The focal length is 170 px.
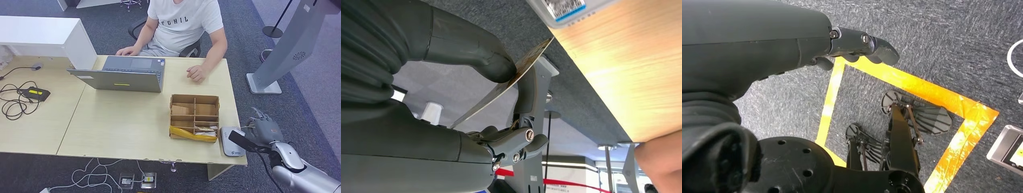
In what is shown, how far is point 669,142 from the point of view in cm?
40.4

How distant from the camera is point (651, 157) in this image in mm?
449

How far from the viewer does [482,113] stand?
2.888 meters

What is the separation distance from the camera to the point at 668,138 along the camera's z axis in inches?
15.92

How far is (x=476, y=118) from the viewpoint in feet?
10.309

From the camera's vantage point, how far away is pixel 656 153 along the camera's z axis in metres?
0.434

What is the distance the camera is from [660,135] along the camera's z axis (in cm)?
40.5
